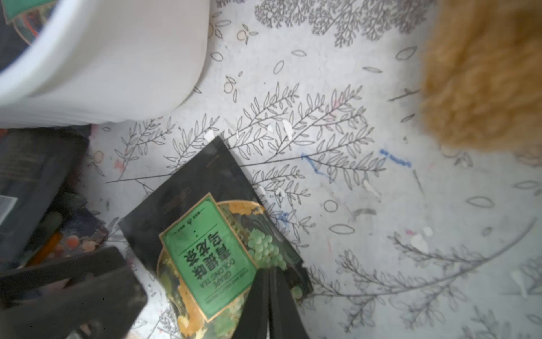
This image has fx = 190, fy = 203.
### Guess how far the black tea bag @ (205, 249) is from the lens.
about 10.4 cm

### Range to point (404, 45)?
about 8.8 cm

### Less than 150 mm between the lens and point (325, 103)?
yep

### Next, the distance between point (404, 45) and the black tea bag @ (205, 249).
about 13.6 cm

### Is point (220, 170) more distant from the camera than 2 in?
yep

